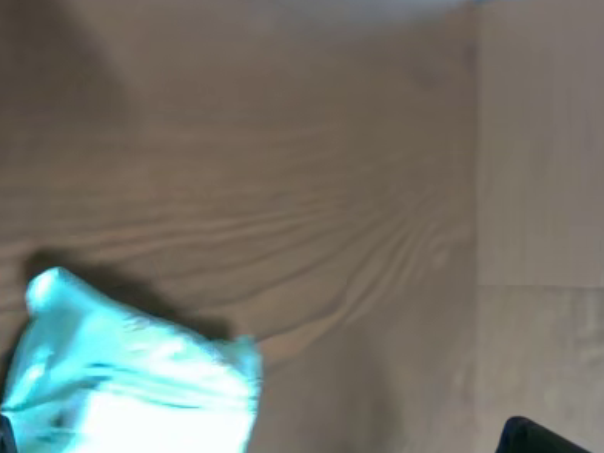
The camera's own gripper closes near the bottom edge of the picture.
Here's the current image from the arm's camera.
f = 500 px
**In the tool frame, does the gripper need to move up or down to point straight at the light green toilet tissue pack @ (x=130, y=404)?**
It's down.

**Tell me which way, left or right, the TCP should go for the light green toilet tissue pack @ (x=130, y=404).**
Left, judging by the image.

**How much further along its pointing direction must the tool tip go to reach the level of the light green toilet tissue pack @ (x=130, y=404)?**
1.8 in along the approach axis.

